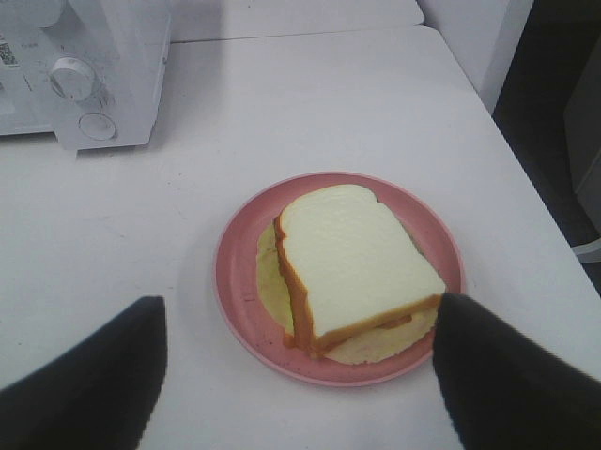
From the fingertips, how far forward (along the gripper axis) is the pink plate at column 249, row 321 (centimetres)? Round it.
around 23 centimetres
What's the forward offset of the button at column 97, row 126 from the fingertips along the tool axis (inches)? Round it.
around 16 inches
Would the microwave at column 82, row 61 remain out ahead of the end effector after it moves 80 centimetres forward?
no
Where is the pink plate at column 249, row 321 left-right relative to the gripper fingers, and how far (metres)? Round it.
left by 0.04 metres
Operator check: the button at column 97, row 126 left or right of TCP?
left
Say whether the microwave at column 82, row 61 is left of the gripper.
yes
